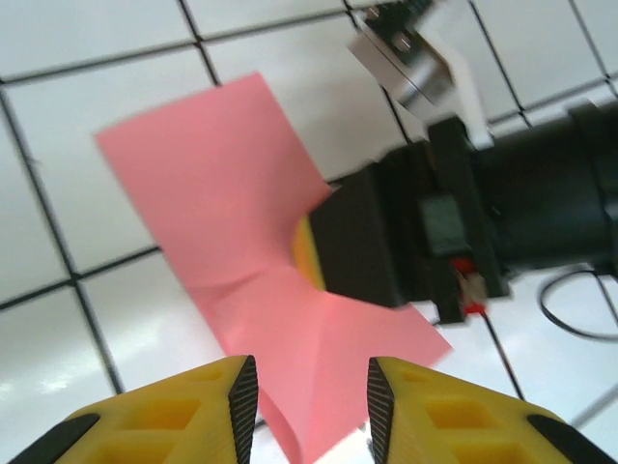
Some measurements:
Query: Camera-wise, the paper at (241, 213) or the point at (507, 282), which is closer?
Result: point at (507, 282)
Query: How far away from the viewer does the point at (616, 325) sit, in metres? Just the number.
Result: 0.265
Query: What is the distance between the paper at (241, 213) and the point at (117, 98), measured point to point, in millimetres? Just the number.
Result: 86
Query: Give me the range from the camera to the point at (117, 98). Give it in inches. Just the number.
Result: 7.7
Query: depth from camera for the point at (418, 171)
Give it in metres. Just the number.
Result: 0.144
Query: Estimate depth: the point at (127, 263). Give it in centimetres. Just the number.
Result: 18.4
